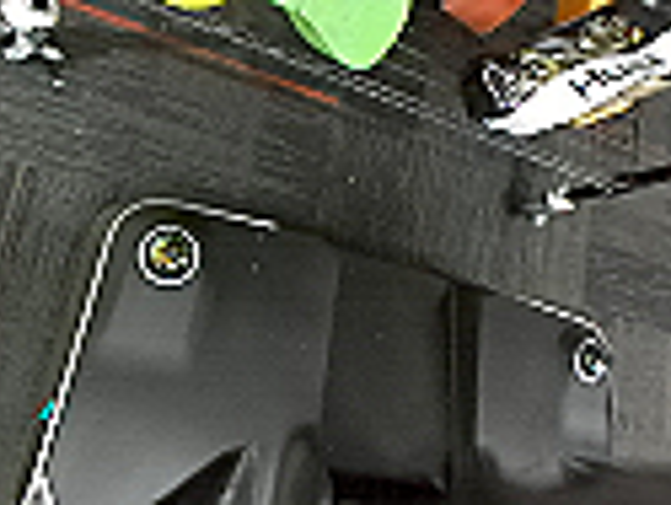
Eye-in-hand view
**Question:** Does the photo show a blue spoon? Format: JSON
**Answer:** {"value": false}

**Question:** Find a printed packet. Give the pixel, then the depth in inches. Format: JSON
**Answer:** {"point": [593, 77], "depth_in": 23.4}

